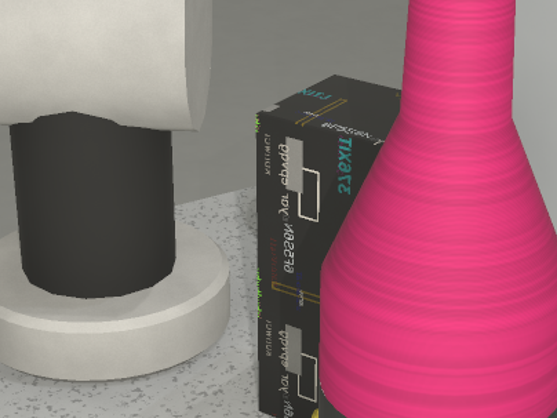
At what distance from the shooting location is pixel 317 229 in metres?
0.641

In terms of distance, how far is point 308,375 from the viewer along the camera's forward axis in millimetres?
675

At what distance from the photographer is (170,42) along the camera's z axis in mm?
665

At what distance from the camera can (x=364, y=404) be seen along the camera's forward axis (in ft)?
1.370

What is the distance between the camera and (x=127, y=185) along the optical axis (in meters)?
0.718

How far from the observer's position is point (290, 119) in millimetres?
631

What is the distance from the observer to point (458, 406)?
1.333ft

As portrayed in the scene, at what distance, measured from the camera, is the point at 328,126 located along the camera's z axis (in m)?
0.623

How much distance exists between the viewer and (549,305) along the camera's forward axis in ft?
1.337
